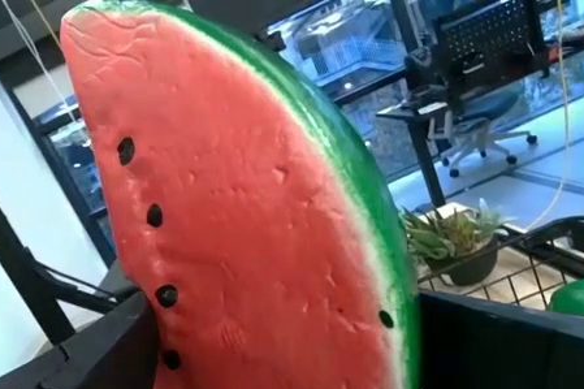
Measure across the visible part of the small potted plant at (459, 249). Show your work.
Real span ≈ 10.1 cm
Edge pixels: (454, 212), (464, 285)
Span in pixels = √((464 - 454)² + (285 - 212)²) = 74 px
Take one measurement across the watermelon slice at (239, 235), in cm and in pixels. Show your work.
Real span ≈ 5.9 cm
Edge pixels: (122, 263), (390, 200)
Span in pixels = √((390 - 122)² + (263 - 200)²) = 275 px
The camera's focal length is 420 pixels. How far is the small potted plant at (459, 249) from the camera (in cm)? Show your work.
Depth = focal length · real span / span in pixels = 420 · 10.1 / 74 = 57.3 cm
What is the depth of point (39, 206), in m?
3.452
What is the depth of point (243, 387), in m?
0.087
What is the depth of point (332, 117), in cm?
8.2
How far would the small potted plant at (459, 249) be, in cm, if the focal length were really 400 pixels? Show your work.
Depth = focal length · real span / span in pixels = 400 · 10.1 / 74 = 54.6 cm
